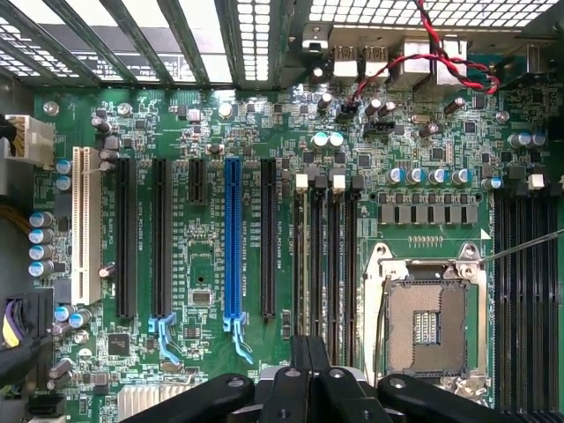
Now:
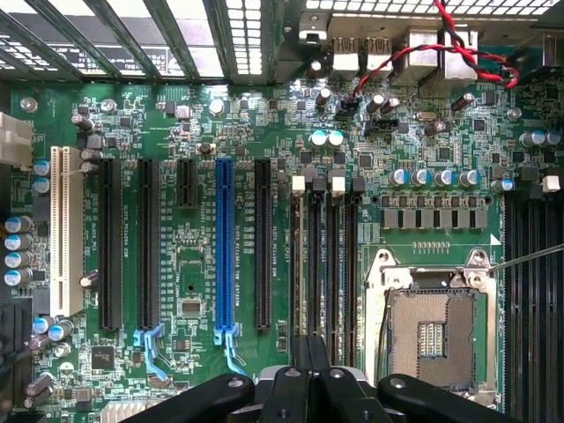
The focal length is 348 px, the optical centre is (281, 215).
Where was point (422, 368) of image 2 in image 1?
[417, 355]
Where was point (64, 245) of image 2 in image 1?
[85, 238]
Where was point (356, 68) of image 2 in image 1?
[355, 74]
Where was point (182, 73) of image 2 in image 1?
[194, 79]
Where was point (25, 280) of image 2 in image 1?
[46, 272]
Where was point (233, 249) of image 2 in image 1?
[241, 243]
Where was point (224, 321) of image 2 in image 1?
[232, 310]
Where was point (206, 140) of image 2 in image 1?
[215, 141]
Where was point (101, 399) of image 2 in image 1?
[117, 383]
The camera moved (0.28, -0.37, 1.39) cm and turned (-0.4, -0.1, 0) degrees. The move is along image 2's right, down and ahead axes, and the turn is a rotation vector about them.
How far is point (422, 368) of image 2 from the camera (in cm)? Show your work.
Match in image 1: (417, 355)
Lens distortion: small
Corrected for the turn = (417, 355) rotated by (0.4, 0.1, 0) degrees = (417, 352)
Parallax in y = 352 - 368 = -16 px
Pixels from centre = 352 - 215 = 137 px
Depth = (focal length · move down - pixels from centre · move ahead) / parallax = (348 · (-0.37) - 137 · 1.39) / (-16) = (-128.76 - 190.43) / (-16) = -319.19 / (-16) = 19.9 cm
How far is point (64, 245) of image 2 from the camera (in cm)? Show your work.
Match in image 1: (85, 238)
Lens distortion: small
Corrected for the turn = (85, 238) rotated by (0.4, 0.1, 0) degrees = (86, 236)
Parallax in x = 86 - 64 = 22 px
Pixels from centre = 86 - 281 = -195 px
Depth = (focal length · move right - pixels from centre · move ahead) / parallax = (348 · 0.28 - (-195) · 1.39) / 22 = (97.44 - (-271.05)) / 22 = 368.49 / 22 = 16.7 cm
